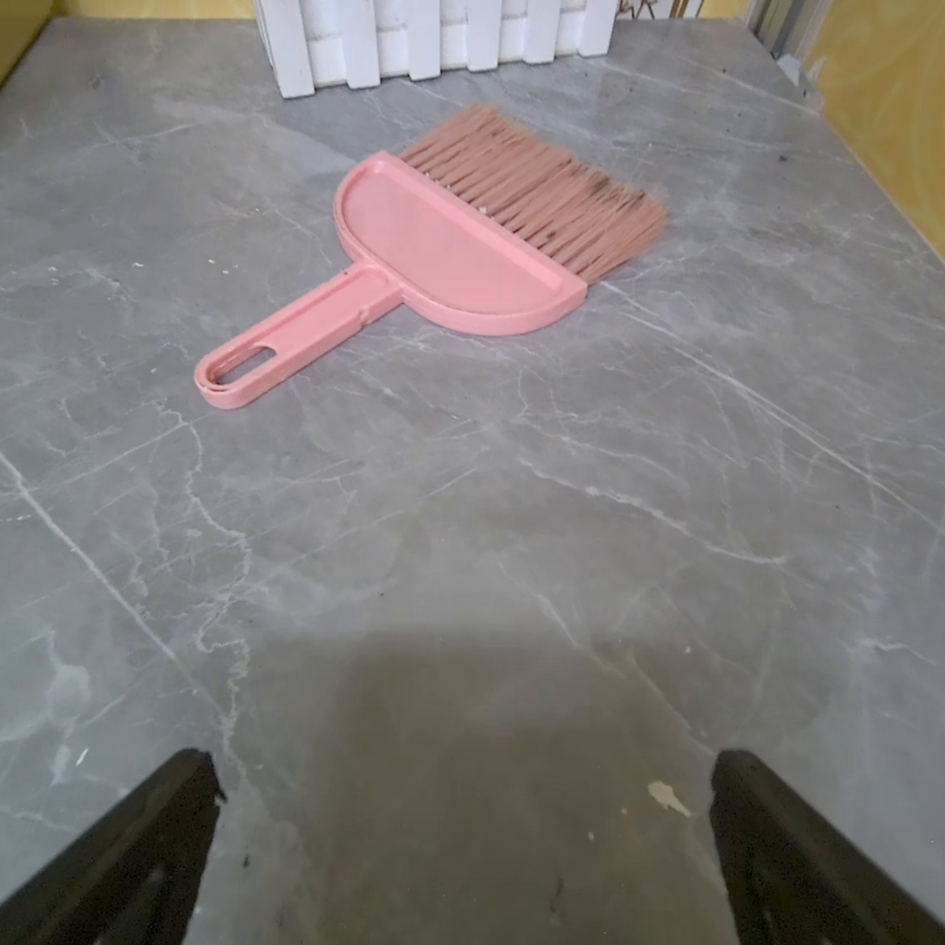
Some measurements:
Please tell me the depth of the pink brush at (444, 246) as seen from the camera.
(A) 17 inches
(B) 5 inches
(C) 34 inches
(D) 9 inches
(D)
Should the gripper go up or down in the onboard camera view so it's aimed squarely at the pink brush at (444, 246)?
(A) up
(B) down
(A)
